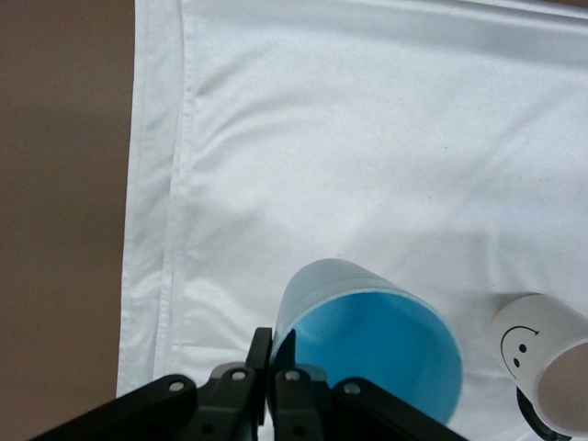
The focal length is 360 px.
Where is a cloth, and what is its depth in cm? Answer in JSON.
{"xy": [399, 138], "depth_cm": 32.0}
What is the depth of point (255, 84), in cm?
31.3
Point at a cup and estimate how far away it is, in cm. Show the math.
Location: (537, 334)
Opposite edges: (538, 294), (538, 417)
Span in the image = 417 − 294 = 123 px
Physical span ≈ 11.1 cm
Distance = focal length × physical span / span in the image = 360 × 11.1 / 123 = 32.5 cm
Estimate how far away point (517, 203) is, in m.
0.33
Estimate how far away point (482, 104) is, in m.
0.31
